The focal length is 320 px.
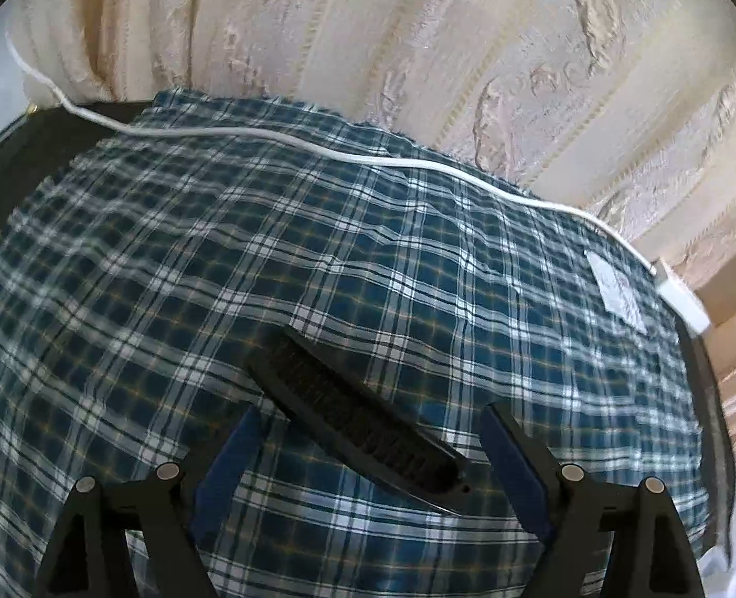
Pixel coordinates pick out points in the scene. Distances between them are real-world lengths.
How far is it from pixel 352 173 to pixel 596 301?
0.740ft

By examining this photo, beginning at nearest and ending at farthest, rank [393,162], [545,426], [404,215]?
[545,426] < [404,215] < [393,162]

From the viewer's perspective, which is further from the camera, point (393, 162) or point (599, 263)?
point (599, 263)

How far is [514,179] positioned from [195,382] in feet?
1.071

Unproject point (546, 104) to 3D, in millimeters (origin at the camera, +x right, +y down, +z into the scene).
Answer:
(159, -178, 217)

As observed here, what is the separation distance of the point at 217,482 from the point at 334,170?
0.694ft

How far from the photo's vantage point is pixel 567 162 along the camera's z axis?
25.6 cm

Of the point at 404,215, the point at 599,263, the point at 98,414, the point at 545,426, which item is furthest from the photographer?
the point at 599,263

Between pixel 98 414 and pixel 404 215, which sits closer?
pixel 98 414

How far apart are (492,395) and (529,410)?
0.98 inches

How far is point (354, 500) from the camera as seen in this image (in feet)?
0.346

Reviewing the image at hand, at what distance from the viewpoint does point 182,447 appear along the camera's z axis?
9.8 centimetres

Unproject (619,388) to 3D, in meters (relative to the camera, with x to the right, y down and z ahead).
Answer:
(0.182, 0.061, 0.173)

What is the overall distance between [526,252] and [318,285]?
0.555ft

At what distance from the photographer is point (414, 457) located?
0.109m

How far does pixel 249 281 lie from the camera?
0.150 metres

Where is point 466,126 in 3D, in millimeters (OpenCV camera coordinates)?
(93, -165, 266)

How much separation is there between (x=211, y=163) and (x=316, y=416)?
0.193 m

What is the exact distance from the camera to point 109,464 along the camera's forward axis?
0.272 feet

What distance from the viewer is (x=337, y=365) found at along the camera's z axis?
0.123 metres

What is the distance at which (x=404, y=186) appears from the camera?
235 millimetres

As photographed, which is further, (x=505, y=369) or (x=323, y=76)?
(x=323, y=76)

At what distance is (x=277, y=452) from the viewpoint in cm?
11.0
